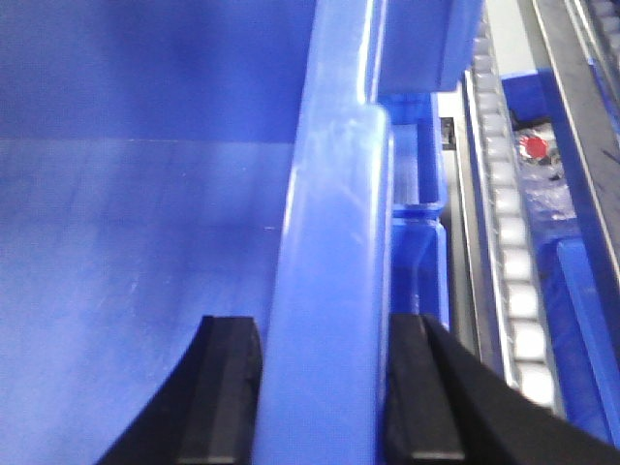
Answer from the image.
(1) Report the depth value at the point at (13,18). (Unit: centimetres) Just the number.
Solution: 23.9
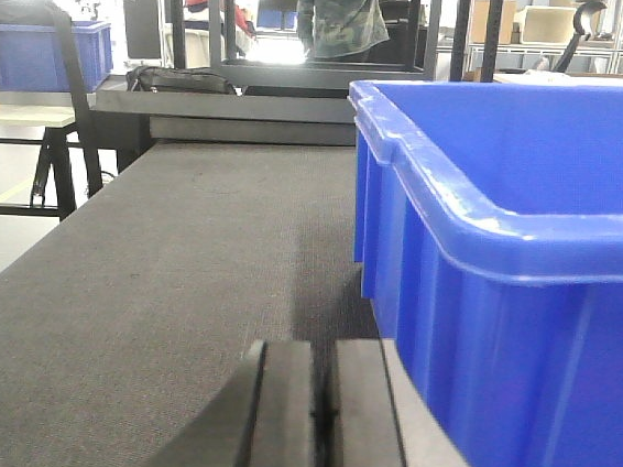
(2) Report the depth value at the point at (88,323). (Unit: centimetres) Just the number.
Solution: 42.2
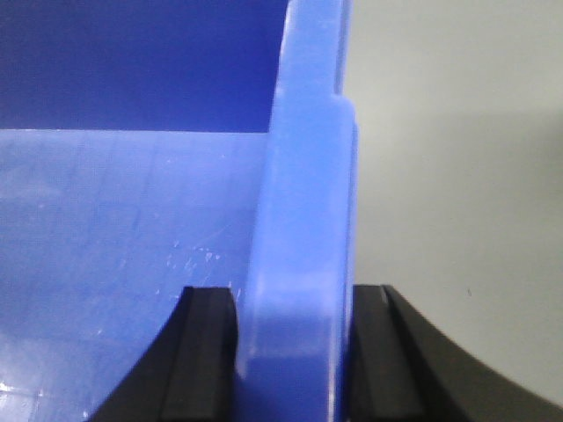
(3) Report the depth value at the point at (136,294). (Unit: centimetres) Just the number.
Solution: 27.7
